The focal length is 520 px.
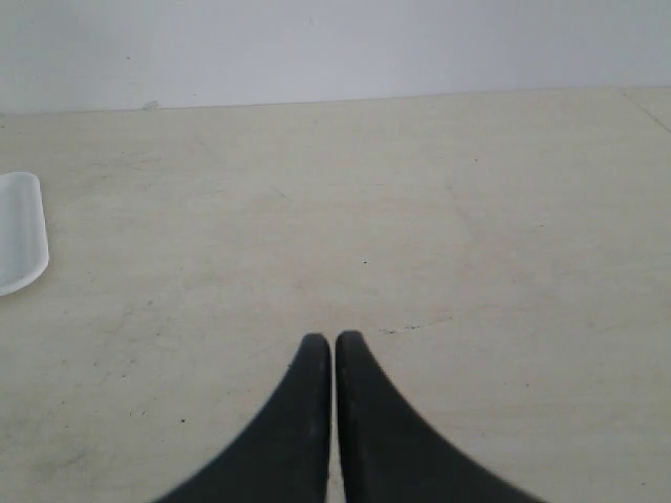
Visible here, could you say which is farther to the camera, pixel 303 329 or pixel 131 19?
pixel 131 19

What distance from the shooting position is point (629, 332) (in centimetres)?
32.5

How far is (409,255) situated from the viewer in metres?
0.397

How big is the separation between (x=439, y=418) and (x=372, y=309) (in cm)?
9.0

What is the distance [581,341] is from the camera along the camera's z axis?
1.053ft

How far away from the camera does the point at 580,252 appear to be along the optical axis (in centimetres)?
39.0

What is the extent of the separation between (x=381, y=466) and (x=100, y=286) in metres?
0.366

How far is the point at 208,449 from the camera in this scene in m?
0.274

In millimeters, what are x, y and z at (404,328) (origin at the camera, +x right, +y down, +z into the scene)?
(46, 63, 336)

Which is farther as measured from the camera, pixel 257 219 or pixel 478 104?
pixel 478 104

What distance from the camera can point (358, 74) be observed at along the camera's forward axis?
0.633 meters

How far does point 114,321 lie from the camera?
1.164ft

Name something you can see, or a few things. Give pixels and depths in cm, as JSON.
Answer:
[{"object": "tray", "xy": [19, 236], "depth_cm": 44.2}]

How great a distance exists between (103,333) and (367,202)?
0.774 feet

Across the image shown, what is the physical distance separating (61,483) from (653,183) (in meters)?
0.496

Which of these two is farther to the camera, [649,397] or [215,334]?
[215,334]

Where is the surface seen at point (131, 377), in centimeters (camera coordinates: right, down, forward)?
(-12.2, 8.8, 31.4)

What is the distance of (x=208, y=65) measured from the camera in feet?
2.069
